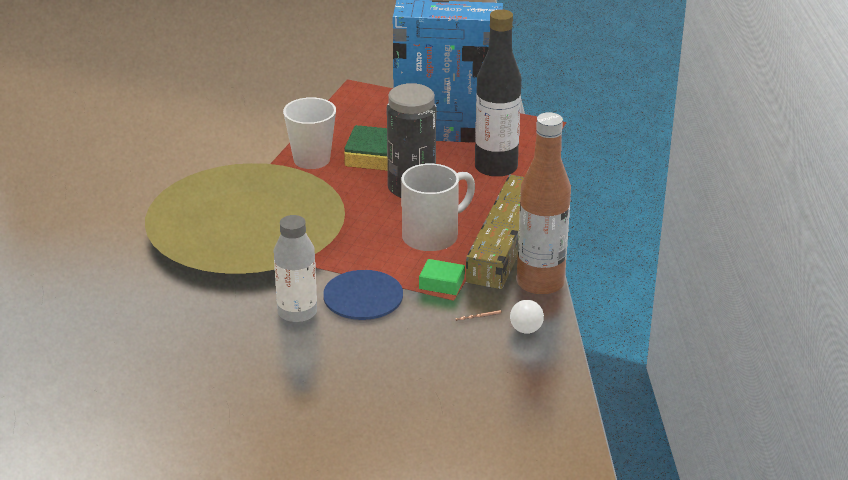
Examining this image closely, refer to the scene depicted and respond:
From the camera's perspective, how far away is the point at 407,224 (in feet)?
6.438

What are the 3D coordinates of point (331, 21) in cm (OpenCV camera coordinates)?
(-15.1, -35.6, 250.9)

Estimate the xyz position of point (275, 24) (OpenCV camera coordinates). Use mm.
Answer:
(-241, -350, 2499)

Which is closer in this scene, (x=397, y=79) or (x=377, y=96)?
(x=397, y=79)

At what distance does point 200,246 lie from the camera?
1.967 metres

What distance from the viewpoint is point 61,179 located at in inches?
83.03

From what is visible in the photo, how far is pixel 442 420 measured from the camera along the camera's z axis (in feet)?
5.581

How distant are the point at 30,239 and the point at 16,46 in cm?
55.5

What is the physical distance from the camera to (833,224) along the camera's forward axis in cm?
198.8

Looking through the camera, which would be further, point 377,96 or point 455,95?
point 377,96

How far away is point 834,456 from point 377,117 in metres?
0.797

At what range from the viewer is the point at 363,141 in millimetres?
2135

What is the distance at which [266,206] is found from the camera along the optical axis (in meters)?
2.046

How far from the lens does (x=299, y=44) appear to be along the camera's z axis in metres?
2.441

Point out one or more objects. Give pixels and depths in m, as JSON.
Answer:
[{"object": "bottle", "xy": [498, 102], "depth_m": 2.051}]

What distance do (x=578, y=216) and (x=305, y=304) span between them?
1.924 metres

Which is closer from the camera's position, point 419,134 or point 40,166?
point 419,134

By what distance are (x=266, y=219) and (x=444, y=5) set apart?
39.0 centimetres
